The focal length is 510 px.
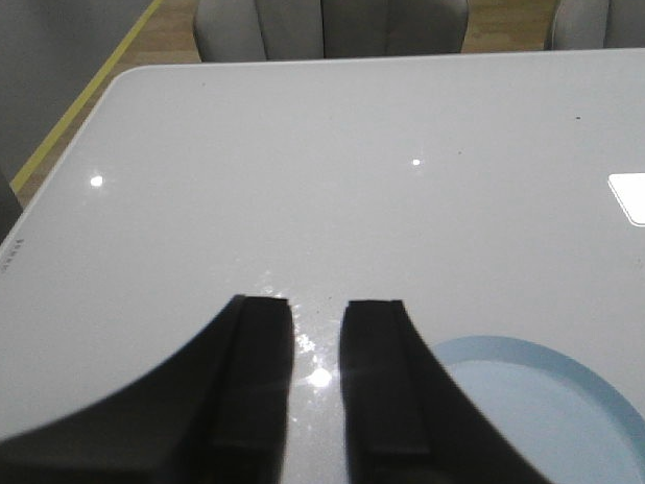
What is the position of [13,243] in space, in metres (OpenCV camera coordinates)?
(-0.309, 0.001, 0.517)

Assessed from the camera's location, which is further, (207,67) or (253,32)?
(253,32)

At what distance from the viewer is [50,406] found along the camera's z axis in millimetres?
390

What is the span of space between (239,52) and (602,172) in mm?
652

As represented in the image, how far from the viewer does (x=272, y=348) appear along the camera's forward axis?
0.10 metres

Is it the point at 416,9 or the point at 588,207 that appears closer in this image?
the point at 588,207

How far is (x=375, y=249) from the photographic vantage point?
0.48 m

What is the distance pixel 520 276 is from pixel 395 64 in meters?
0.42

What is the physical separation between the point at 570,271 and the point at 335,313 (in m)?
0.21

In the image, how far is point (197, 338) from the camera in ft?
0.32

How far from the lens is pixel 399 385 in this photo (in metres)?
0.09

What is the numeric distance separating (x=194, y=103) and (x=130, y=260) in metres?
0.29

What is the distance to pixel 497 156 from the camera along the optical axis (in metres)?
0.57

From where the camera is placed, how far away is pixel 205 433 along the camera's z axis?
7.4cm

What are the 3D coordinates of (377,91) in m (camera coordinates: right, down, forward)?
(0.075, -0.207, 0.694)

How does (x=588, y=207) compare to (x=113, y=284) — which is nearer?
(x=113, y=284)

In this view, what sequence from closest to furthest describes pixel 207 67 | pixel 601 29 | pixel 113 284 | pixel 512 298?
pixel 512 298 < pixel 113 284 < pixel 207 67 < pixel 601 29

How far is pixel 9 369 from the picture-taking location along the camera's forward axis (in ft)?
1.35

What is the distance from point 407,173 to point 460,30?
0.47 meters

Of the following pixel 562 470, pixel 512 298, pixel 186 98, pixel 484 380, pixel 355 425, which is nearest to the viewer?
pixel 355 425

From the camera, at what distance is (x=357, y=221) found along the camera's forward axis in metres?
0.51

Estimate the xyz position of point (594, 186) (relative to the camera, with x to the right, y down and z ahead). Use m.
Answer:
(0.281, -0.058, 0.531)

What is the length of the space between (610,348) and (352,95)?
0.44 metres
